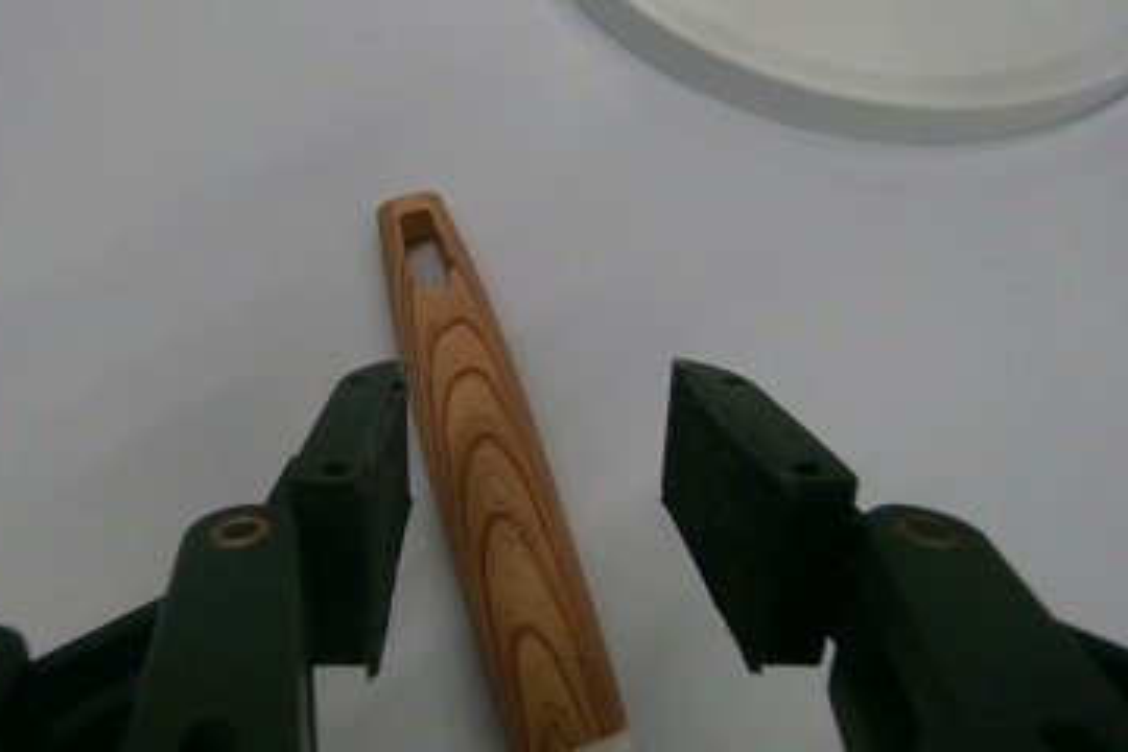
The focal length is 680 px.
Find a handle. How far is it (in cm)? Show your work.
Pixel: (493, 471)
Edges: (438, 495), (545, 462)
Span in the image = √((545 - 438)² + (495 - 462)²) = 112 px
True span ≈ 2.2 cm
Distance = focal length × true span / span in the image = 680 × 2.2 / 112 = 13.4 cm
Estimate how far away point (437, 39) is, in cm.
19.1
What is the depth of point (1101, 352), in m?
0.157
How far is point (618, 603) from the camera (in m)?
0.136
